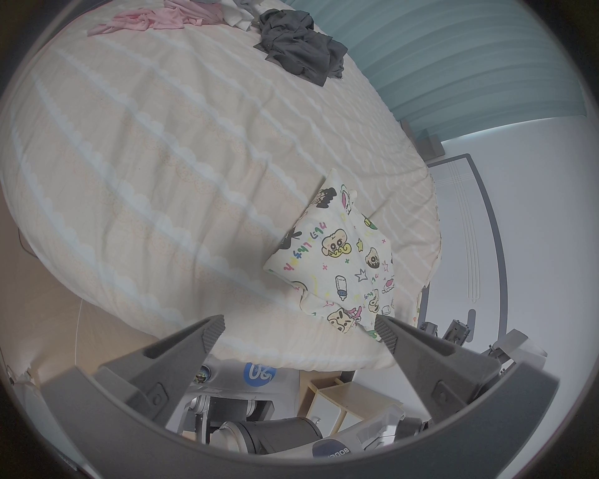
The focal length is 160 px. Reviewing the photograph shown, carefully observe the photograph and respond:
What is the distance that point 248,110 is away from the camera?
0.21 m

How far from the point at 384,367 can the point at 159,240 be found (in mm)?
711

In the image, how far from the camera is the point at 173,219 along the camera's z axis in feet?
0.46

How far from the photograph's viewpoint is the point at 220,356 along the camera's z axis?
0.16 m

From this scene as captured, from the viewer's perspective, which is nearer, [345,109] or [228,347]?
[228,347]

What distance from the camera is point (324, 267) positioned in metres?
0.21

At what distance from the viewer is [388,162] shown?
1.779ft

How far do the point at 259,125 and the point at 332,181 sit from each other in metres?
0.15

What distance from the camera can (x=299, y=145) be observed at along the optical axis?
265mm

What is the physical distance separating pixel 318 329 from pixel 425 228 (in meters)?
0.59

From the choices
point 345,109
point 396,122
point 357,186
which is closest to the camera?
point 357,186

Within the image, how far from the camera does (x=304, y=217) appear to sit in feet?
0.71

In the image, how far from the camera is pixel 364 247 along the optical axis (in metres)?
0.27

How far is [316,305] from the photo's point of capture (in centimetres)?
23.7

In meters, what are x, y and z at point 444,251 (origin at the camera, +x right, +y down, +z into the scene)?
(0.850, 0.068, 0.747)

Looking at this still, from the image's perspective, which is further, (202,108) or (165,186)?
(202,108)

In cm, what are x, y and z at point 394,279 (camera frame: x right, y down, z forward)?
(29.8, 12.4, 45.4)

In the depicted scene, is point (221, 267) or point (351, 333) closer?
point (221, 267)

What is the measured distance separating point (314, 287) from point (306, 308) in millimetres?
53

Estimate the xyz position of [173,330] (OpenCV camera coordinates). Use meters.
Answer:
(-0.136, 0.099, 0.132)

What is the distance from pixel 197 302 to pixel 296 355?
17.2cm

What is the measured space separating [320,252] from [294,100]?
31.9 cm

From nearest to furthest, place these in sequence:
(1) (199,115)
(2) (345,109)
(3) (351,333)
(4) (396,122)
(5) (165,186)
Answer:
(5) (165,186) → (1) (199,115) → (3) (351,333) → (2) (345,109) → (4) (396,122)
